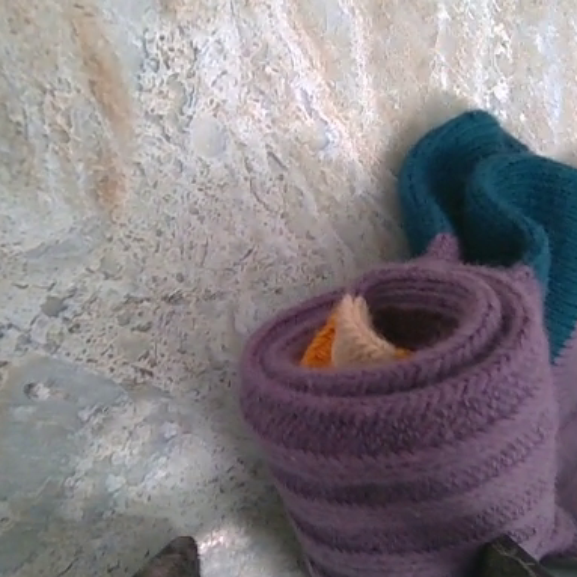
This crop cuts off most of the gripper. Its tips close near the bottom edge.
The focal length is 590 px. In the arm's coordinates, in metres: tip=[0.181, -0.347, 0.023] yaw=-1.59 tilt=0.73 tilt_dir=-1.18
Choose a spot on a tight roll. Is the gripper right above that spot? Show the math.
Tight roll: at (415, 437)
Spot straight below the gripper: (337, 567)
Offset right in the image ≈ -0.001 m
Offset up in the image ≈ 0.027 m
Image right, in the arm's axes = (cos(yaw), sin(yaw)) = (cos(-1.59), sin(-1.59)) = (-0.019, -1.000)
Image up, in the arm's axes = (-sin(yaw), cos(yaw)) = (1.000, -0.019)
Move = offset right × image right + offset up × image up = -0.001 × (-0.019, -1.000) + 0.027 × (1.000, -0.019) = (0.027, 0.000) m
Goal = tip + move = (0.181, -0.347) + (0.027, 0.000) = (0.208, -0.347) m
Distance to move = √(0.027² + 0.000²) = 0.027 m
Lined up (within 0.02 m)? 0.027 ≥ 0.02, so no
